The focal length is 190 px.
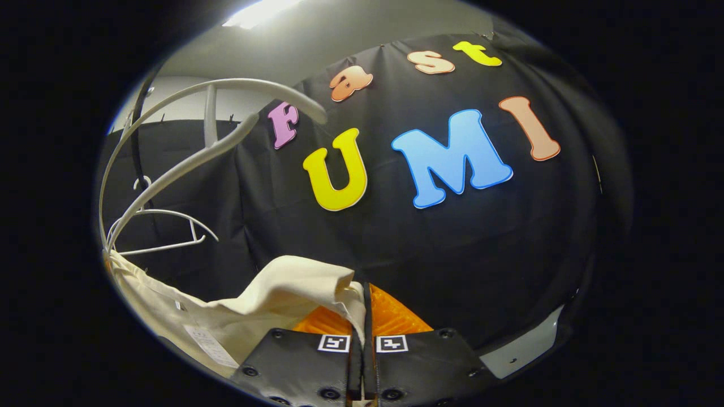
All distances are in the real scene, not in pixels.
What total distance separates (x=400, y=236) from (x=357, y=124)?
0.51m

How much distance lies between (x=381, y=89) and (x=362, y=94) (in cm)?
9.0

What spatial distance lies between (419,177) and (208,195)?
42.54 inches

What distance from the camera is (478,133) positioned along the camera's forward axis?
0.44 metres

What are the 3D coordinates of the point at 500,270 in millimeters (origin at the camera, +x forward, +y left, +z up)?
(407, -426, -221)

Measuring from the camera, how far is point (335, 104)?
0.70 m

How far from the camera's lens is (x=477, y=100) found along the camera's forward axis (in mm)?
426

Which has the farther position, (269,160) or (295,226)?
(269,160)

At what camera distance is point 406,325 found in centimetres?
8.0

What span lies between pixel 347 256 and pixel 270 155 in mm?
733

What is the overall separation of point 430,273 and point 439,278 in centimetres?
3.8

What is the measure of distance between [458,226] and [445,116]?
0.41 m

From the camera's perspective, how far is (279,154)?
0.83m

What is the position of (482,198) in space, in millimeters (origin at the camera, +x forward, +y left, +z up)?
(446, -349, 32)

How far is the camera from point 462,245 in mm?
466

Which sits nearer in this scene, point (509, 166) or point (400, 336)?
point (400, 336)

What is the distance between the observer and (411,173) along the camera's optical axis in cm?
54.8

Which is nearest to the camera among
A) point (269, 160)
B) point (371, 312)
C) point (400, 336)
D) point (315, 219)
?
point (400, 336)

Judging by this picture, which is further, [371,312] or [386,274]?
[386,274]

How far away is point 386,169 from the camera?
58.5 centimetres

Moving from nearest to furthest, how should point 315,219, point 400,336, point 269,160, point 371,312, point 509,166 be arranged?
point 400,336, point 371,312, point 509,166, point 315,219, point 269,160

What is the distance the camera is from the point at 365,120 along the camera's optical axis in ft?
2.07

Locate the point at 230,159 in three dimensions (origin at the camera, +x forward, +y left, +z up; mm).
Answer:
(932, 896, 372)
